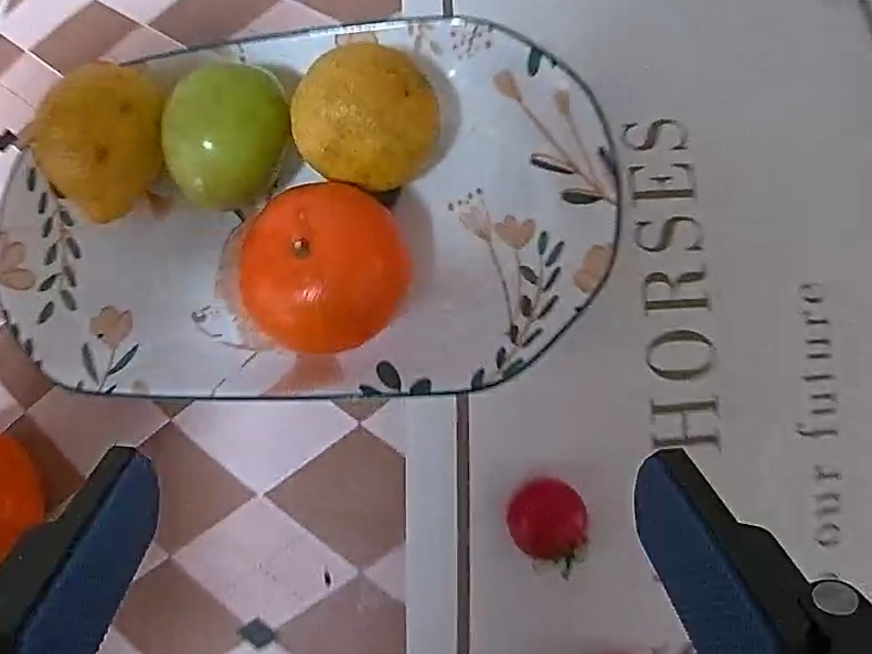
Question: Compute the depth of the green apple at pixel (225,133) in camera coordinates. Report lengths in cm. Roughly is fine. Just the number.
Answer: 25

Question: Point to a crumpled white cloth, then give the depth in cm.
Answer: not in frame

Question: Where in the image can you see a checkered mat?
Answer: (223,516)

Question: is the orange at pixel (325,266) over 3 centimetres wide
Yes or no?
Answer: yes

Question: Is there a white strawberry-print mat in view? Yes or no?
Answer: no

